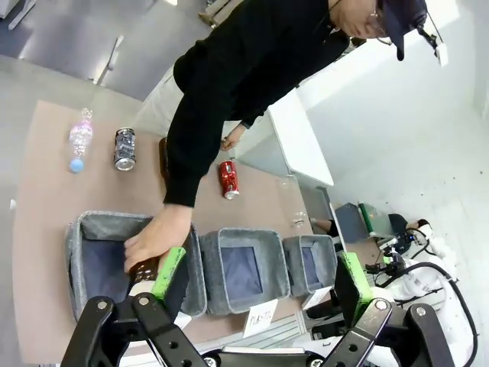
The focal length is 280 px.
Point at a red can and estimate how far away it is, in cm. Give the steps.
Pixel: (228, 175)
Edges: (226, 160), (231, 198)
Apparent size = √((231 − 226)² + (198 − 160)²) = 38 px
True size ≈ 13.8 cm
Depth = focal length × true size ÷ apparent size = 280 × 13.8 ÷ 38 = 101.7 cm
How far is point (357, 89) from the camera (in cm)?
228.1
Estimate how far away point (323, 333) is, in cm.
204.8
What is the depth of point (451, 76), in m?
2.12
